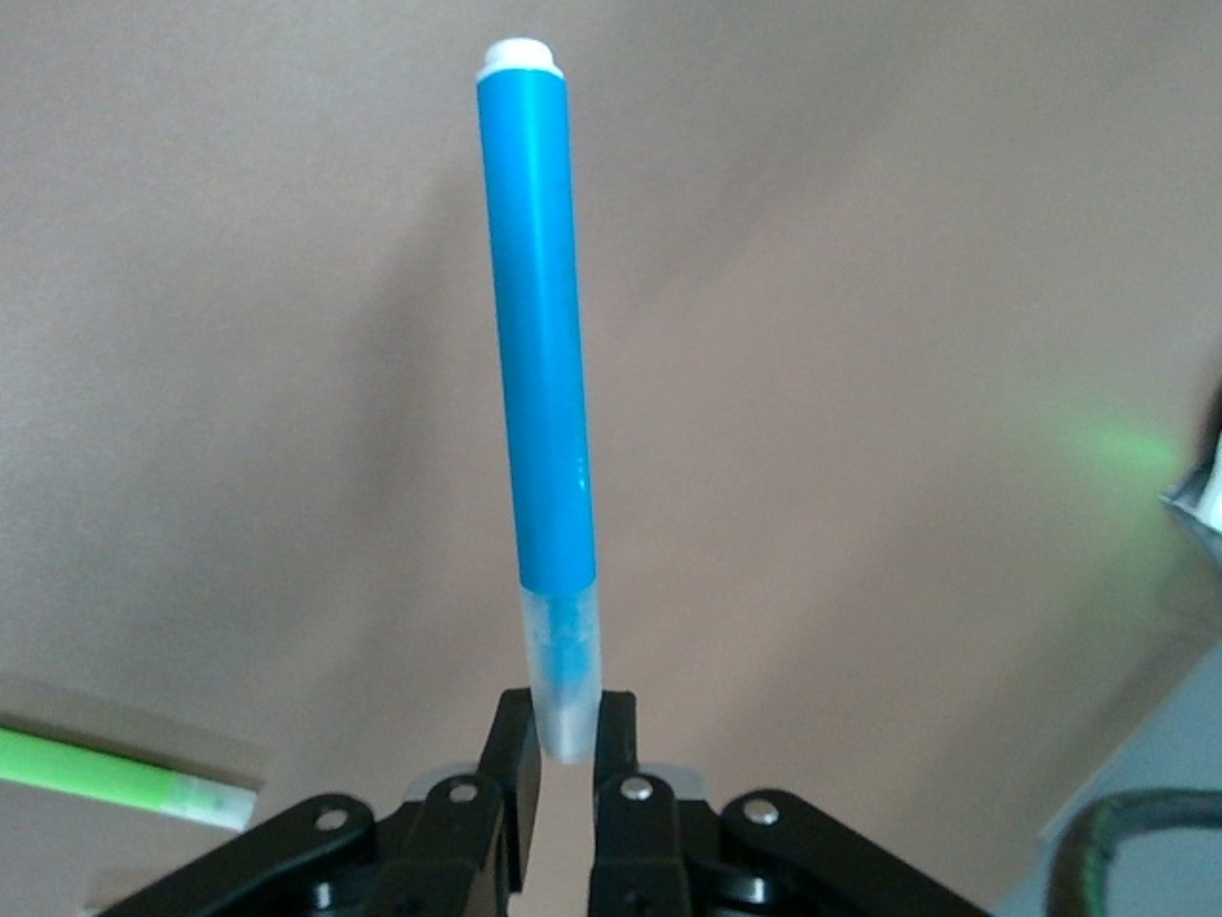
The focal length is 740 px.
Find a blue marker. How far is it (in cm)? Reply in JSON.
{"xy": [524, 96], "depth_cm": 11.5}
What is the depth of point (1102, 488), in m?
0.44
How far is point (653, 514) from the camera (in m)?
0.33
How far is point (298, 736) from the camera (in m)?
0.32
